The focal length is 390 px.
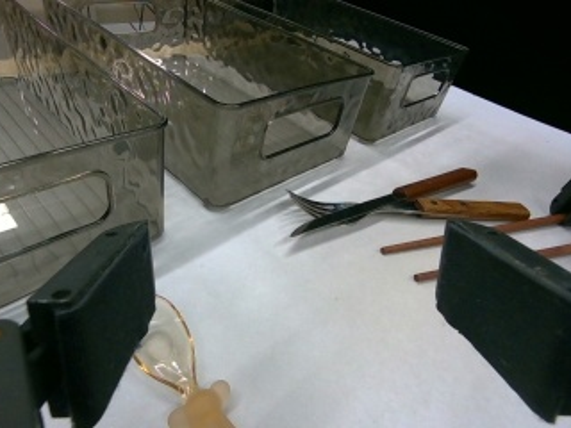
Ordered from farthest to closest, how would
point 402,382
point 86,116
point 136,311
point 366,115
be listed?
point 366,115 > point 86,116 > point 402,382 > point 136,311

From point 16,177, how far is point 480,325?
161mm

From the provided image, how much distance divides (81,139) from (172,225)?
0.357ft

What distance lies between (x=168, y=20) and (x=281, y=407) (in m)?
0.425

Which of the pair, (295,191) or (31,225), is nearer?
(31,225)

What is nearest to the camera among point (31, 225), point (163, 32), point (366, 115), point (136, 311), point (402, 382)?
point (136, 311)

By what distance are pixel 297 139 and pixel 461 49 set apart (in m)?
0.215

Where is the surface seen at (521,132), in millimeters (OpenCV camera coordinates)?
(280, -96, 472)

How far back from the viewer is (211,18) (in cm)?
41.2

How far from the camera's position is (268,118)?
238 mm

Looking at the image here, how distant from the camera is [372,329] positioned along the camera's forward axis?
0.687 feet

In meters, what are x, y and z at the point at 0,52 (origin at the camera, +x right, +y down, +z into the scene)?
(-0.252, -0.143, 0.328)

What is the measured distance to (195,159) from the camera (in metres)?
0.246

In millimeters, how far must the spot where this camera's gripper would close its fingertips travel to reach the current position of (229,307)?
103

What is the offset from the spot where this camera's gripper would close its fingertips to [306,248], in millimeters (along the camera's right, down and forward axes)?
(9, 14, 133)

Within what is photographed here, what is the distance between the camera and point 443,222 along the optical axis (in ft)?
0.981

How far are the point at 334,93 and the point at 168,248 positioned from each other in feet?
0.514

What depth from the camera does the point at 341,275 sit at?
23.5 cm

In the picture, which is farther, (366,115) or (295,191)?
(366,115)

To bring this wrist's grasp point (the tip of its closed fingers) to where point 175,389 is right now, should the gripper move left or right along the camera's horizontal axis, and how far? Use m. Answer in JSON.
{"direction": "left", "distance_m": 0.051}

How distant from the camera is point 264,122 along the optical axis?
0.238 m

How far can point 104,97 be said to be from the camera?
0.744 ft

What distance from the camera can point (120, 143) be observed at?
16.9cm

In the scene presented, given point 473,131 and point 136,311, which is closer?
point 136,311

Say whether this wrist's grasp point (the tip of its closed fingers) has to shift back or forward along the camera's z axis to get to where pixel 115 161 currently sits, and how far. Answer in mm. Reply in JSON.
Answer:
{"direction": "forward", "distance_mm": 59}

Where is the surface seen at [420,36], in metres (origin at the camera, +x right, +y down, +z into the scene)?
(0.153, -0.202, 0.447)

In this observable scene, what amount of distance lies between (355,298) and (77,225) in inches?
6.00
